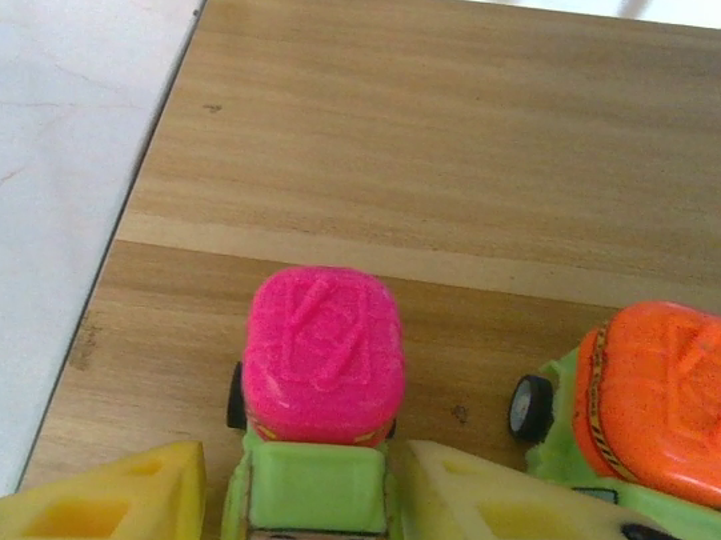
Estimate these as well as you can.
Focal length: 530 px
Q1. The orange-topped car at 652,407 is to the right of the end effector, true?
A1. Yes.

